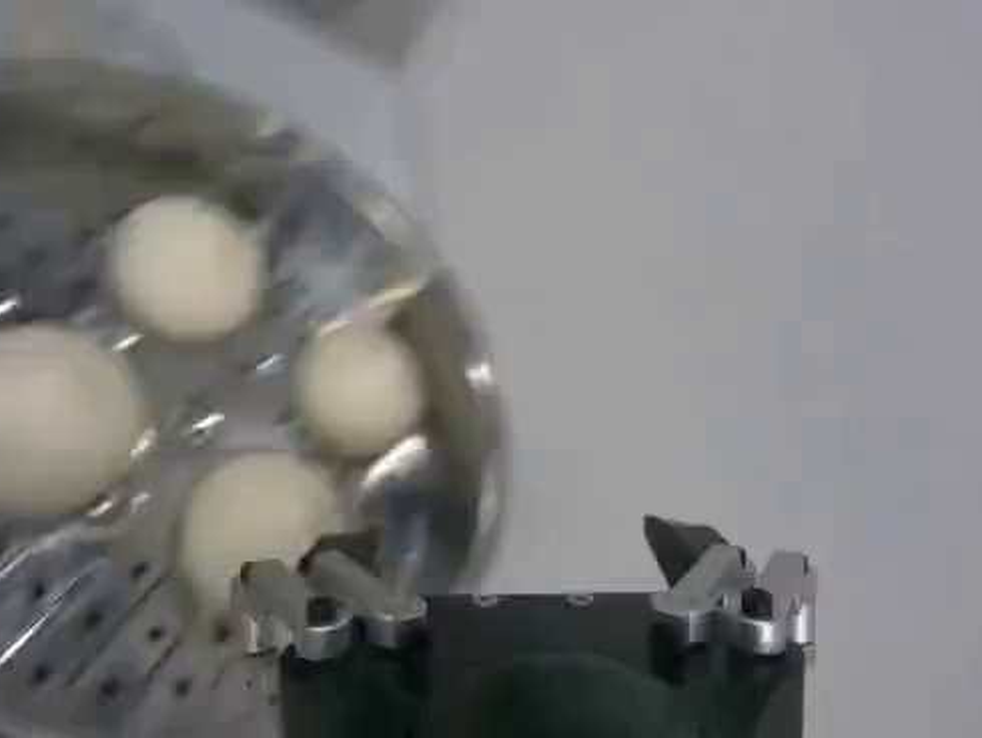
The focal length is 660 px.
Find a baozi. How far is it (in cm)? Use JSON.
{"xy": [31, 418], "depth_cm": 23.5}
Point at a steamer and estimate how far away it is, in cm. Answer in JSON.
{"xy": [441, 361], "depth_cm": 37.4}
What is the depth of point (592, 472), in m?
0.540
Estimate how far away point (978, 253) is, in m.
0.346
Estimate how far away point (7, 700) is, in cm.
22.5
